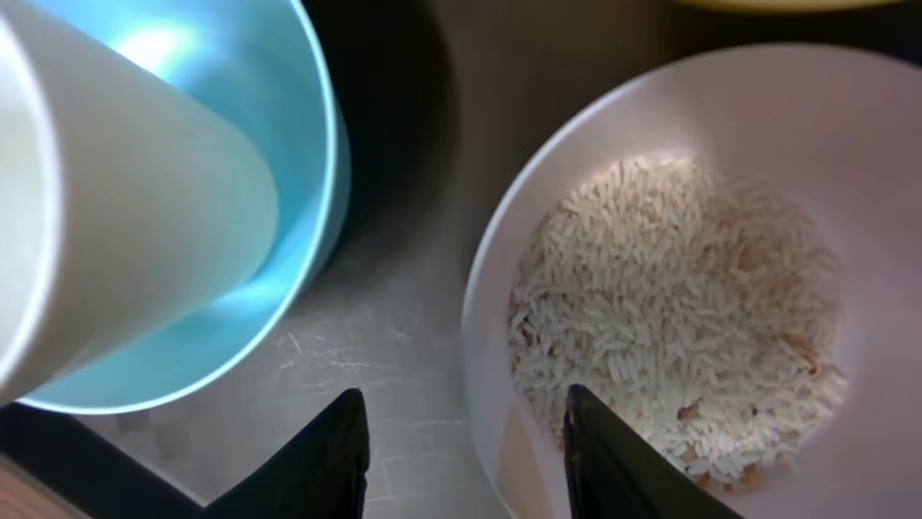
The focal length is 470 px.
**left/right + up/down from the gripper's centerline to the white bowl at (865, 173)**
Needs 10.3 cm right and 4.2 cm up to point at the white bowl at (865, 173).

